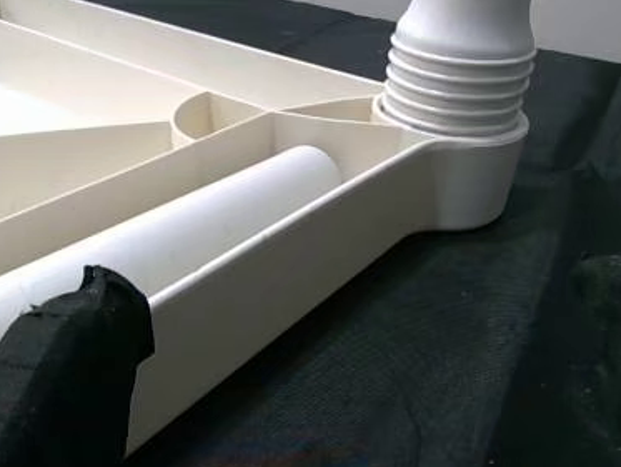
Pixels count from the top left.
Comparing pixel (x=457, y=152) with pixel (x=348, y=394), the nearer to the camera is pixel (x=348, y=394).
Pixel (x=149, y=157) is at a depth of 22.8cm.
From where the picture was taken, pixel (x=398, y=404) is about 16.2cm away.
In this photo, of pixel (x=70, y=369) and pixel (x=157, y=224), the one closer to the camera is pixel (x=70, y=369).
The straight-line distance between pixel (x=157, y=224) and pixel (x=348, y=394) is 6.7cm.
Seen from the camera, pixel (x=480, y=164) lies at a depth of 21.9cm.
Straight-line distance, pixel (x=149, y=157) to pixel (x=398, y=404): 11.9cm.
